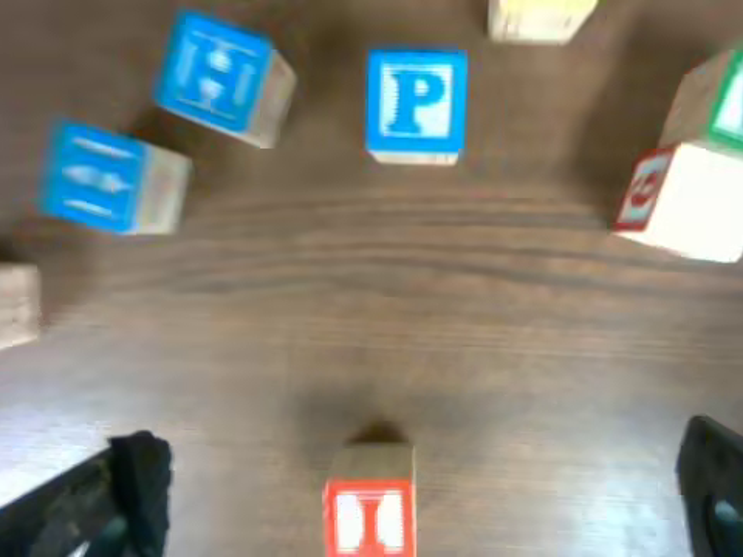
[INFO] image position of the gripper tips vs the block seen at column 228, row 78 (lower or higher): lower
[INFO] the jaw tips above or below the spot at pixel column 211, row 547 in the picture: above
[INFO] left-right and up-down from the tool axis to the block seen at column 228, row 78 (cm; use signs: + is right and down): -5.6, -6.0
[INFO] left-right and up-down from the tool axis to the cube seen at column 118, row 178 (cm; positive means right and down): -9.3, -3.0
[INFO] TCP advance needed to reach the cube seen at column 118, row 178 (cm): 8.8
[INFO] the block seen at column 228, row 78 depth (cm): 15.7
